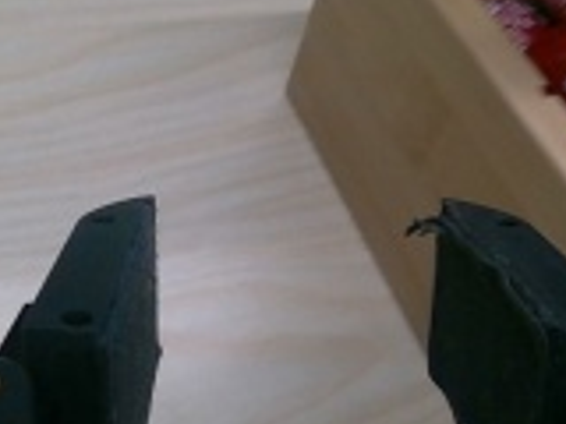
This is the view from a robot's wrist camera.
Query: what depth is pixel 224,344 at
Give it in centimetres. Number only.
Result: 19.7
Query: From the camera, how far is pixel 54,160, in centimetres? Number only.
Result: 22.1
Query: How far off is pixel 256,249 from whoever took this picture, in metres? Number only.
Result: 0.218
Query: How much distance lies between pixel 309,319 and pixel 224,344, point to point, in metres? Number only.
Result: 0.025
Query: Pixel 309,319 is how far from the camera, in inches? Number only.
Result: 8.2
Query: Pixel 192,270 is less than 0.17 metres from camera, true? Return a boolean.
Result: False
